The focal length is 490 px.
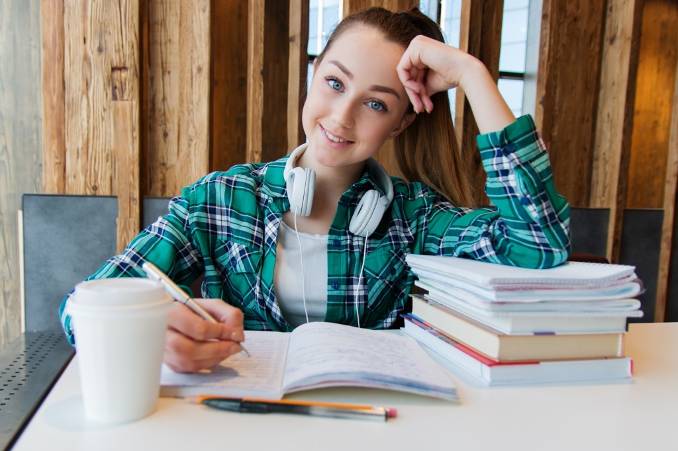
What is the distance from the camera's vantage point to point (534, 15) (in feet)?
8.89

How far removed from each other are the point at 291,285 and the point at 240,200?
9.7 inches

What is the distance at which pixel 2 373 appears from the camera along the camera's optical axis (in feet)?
5.00

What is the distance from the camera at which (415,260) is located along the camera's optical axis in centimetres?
96

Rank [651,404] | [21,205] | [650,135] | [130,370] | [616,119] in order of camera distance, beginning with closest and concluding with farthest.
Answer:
[130,370] → [651,404] → [21,205] → [616,119] → [650,135]

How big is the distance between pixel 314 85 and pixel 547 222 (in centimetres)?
62

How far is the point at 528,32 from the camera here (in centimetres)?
283

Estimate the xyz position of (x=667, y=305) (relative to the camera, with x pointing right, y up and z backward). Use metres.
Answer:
(1.94, -0.47, -2.89)

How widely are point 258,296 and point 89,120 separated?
1246 mm

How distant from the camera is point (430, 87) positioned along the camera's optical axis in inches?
47.8

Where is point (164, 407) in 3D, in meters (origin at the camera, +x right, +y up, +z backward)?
(-0.20, -0.20, -0.55)

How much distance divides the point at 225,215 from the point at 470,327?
0.67 meters

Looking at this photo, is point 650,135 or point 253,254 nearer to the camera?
point 253,254

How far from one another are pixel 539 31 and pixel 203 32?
1.77 meters

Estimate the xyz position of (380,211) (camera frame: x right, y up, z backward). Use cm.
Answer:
(10, 3, -121)

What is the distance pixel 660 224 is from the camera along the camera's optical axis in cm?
283

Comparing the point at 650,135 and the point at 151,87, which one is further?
the point at 650,135

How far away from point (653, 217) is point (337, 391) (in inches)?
113

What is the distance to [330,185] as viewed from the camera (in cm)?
133

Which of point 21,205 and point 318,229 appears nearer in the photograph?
point 318,229

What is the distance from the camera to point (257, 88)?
2.13 m

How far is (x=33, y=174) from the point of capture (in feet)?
6.86

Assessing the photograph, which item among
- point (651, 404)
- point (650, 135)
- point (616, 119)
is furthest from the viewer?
point (650, 135)
